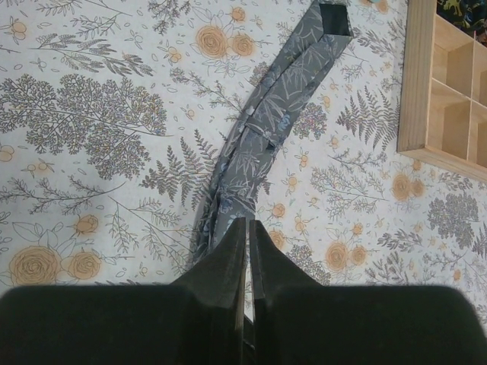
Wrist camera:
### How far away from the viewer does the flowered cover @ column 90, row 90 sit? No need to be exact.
The distance between the lens and the flowered cover @ column 90, row 90 is 325 mm.

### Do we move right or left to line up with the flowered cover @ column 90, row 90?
Compared with the jaws, the flowered cover @ column 90, row 90 is off to the left.

